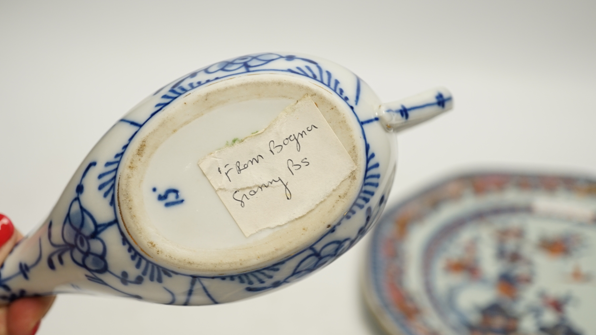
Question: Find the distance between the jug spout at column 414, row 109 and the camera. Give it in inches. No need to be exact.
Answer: Around 11 in.

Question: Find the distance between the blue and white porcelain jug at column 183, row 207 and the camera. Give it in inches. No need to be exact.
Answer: Around 11 in.

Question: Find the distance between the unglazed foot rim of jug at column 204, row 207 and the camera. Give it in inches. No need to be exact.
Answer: Around 11 in.

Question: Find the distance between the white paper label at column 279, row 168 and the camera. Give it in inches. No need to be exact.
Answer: Around 11 in.

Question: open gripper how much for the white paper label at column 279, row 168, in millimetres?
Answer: That'd be about 43 mm.

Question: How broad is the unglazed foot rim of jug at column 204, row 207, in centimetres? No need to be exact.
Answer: I'd estimate 6 cm.

